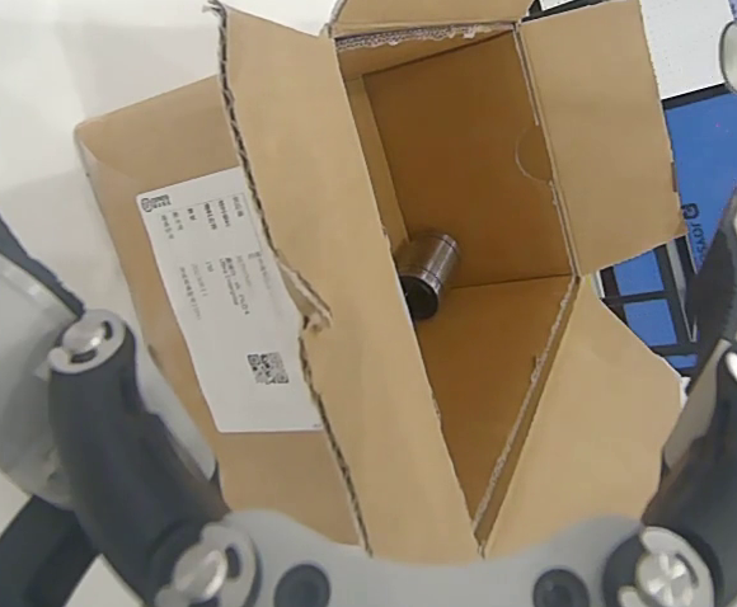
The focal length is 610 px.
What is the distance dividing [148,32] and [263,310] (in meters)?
0.201

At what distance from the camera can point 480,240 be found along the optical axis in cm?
55.3

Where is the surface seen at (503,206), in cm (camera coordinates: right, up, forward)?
(11.9, 8.3, 52.7)

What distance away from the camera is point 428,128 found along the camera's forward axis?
530mm

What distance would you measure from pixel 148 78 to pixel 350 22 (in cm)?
17.0

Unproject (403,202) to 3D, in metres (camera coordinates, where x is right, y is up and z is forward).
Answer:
(0.032, 0.094, 0.575)

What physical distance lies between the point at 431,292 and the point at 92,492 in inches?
17.70

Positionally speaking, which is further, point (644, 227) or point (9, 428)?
point (644, 227)

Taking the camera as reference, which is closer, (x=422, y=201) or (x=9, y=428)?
(x=9, y=428)

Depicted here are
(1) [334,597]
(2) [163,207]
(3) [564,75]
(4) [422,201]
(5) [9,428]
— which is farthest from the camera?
(4) [422,201]

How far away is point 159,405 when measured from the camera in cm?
8.7

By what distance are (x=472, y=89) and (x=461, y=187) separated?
3.54 inches

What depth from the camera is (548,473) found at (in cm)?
35.9

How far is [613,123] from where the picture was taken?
0.492m

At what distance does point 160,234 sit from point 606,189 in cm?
37.4

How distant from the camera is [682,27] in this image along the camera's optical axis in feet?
8.651

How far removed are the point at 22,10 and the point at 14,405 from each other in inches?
11.19

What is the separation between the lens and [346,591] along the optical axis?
0.067m

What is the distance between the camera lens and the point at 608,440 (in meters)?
0.407

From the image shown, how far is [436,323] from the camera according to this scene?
53.5cm

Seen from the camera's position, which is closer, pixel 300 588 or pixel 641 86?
pixel 300 588

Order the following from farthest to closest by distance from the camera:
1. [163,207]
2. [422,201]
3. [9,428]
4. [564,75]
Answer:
[422,201] → [564,75] → [163,207] → [9,428]

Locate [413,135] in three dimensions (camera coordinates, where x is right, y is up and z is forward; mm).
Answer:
(40, 151, 540)
